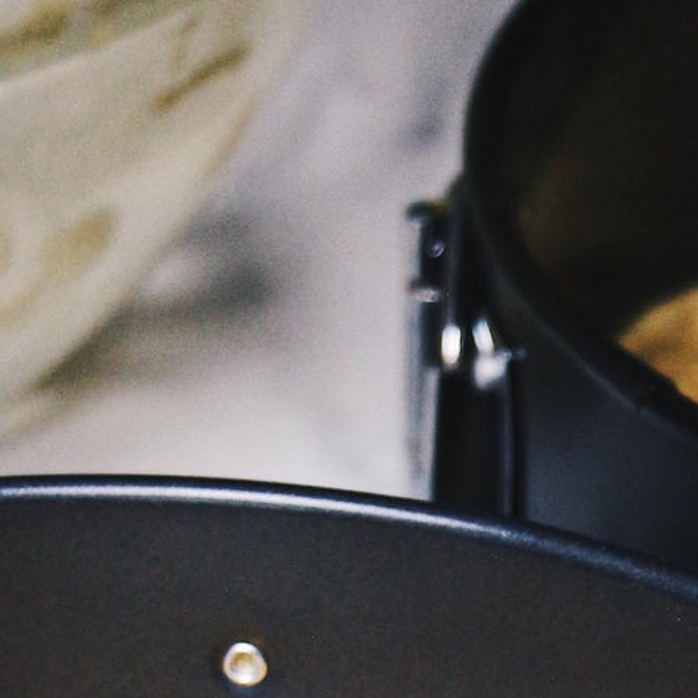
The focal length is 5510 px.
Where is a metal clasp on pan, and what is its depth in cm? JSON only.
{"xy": [452, 346], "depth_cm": 69.5}
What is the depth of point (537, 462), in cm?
68.2
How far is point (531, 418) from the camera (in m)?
0.679
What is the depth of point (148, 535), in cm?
63.6
